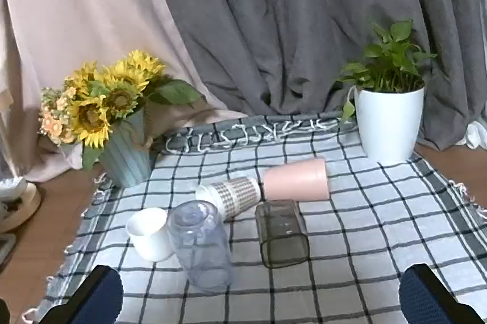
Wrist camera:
The side of the image the patterned paper cup near x=232, y=196 must move toward to reach the white cup near x=152, y=242 is the left.
direction to move the white cup near x=152, y=242 to reach the pink cup near x=296, y=179, left or right: right
In the frame, the white cup near x=152, y=242 relative to the dark smoky cup near x=282, y=242 is on the left.
